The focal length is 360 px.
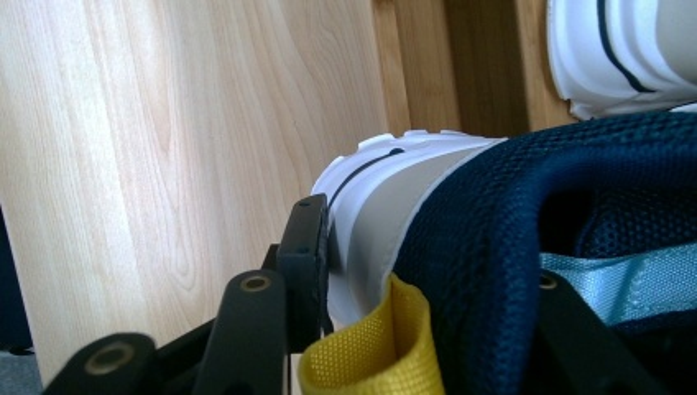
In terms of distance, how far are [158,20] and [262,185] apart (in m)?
0.161

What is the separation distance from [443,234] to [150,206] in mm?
293

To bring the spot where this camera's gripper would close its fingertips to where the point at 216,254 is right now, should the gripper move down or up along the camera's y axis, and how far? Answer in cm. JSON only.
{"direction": "down", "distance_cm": 4.4}

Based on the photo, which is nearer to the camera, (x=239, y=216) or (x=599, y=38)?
(x=599, y=38)

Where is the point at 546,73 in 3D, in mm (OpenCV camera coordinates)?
(96, -60, 171)

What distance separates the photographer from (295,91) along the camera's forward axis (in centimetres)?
32.7

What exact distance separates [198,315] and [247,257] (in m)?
0.065

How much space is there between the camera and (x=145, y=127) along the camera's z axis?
29.7 centimetres

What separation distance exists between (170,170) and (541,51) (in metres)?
0.281

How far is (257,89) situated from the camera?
319 millimetres

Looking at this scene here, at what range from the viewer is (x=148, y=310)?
0.302m

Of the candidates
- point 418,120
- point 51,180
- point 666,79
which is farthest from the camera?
point 418,120

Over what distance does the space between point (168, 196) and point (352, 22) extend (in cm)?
23.1

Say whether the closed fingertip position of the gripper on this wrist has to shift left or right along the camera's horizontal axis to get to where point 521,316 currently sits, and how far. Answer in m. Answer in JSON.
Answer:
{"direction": "right", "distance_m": 0.020}

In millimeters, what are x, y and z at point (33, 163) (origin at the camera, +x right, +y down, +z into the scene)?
(-246, -26, 278)

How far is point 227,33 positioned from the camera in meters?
0.311

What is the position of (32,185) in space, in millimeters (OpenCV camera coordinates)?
(-247, -9, 278)

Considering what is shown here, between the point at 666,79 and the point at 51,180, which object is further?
the point at 51,180

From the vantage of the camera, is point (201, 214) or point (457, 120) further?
point (457, 120)

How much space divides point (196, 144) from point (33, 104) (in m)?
0.121

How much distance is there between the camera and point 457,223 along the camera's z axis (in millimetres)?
71

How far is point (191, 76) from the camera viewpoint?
0.999 ft

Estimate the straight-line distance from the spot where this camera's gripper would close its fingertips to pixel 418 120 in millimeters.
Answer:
265

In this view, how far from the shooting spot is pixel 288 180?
1.077ft

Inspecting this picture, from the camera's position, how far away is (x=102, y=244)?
291 millimetres

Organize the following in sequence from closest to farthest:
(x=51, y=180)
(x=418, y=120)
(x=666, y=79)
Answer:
(x=666, y=79)
(x=51, y=180)
(x=418, y=120)

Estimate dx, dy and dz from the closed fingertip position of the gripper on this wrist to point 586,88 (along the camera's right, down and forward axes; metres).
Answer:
(0.100, -0.056, 0.049)
